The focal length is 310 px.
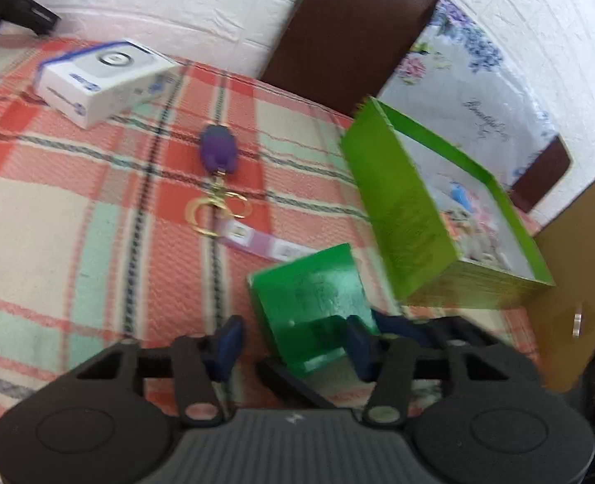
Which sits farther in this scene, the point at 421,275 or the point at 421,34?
the point at 421,34

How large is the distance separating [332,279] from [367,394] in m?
0.077

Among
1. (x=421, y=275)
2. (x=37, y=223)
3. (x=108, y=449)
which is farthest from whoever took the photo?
(x=421, y=275)

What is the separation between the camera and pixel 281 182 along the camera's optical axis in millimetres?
245

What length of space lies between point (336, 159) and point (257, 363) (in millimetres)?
228

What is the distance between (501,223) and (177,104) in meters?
0.452

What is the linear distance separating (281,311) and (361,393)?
0.077 m

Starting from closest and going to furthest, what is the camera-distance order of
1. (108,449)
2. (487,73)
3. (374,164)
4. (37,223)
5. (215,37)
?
(108,449)
(37,223)
(374,164)
(215,37)
(487,73)

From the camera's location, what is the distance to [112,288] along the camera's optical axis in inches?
5.27

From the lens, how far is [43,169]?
143 millimetres

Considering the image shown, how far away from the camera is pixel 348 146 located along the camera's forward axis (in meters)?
0.323

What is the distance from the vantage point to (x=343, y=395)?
160mm

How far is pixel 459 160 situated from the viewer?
383mm

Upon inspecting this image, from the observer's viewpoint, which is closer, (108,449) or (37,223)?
(108,449)

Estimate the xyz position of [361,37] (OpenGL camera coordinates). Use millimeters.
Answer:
(84, 271, -339)

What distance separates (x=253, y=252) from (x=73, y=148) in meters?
0.147

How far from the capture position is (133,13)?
26.8 centimetres

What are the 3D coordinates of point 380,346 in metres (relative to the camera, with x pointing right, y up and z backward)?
(0.030, -0.037, -0.103)

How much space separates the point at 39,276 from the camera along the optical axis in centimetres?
11.3

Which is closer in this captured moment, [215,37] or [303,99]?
[215,37]

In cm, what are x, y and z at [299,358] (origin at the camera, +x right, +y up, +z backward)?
(0.1, -5.5, -14.1)

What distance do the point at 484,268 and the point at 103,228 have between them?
0.830ft

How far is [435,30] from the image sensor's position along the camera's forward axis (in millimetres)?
328
